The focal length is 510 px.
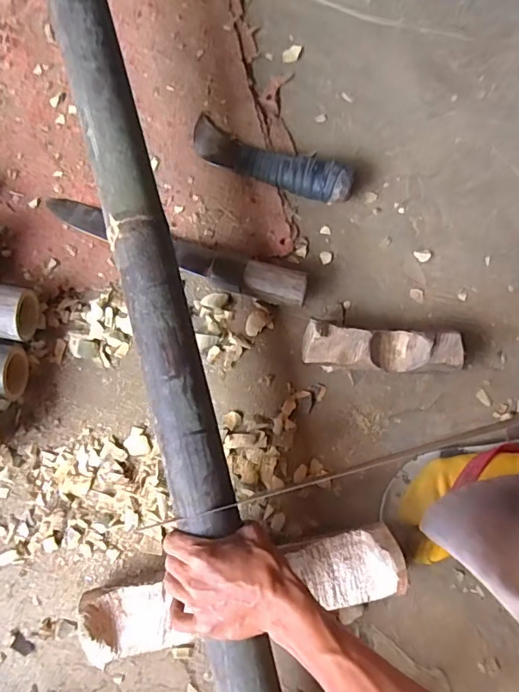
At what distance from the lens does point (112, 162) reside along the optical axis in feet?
1.628

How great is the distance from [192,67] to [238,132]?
110 mm

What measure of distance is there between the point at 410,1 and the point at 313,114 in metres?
0.196

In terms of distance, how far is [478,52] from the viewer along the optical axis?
688 millimetres

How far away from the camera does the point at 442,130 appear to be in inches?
26.20

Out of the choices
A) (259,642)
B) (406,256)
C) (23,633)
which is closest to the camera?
(259,642)

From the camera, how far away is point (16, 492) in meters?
0.519

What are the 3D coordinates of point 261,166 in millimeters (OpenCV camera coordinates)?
(0, -204, 625)

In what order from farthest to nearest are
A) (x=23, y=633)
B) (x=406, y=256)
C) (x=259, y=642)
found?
(x=406, y=256)
(x=23, y=633)
(x=259, y=642)

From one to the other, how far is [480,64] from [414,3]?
119 mm

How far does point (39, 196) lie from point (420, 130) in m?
0.467

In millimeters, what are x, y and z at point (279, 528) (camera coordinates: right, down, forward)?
(20, 198, 524)

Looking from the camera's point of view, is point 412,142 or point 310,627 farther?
point 412,142

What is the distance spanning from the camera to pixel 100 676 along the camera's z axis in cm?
47.2

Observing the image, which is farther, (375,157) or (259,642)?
(375,157)

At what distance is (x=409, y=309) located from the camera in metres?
0.604

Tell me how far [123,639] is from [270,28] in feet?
2.423

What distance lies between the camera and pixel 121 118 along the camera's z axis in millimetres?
511

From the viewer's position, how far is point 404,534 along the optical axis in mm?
507

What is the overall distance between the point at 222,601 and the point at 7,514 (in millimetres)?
267

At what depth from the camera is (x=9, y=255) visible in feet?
1.940

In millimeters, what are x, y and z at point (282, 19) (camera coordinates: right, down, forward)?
(26, -410, 705)

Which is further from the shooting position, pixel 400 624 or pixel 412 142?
pixel 412 142
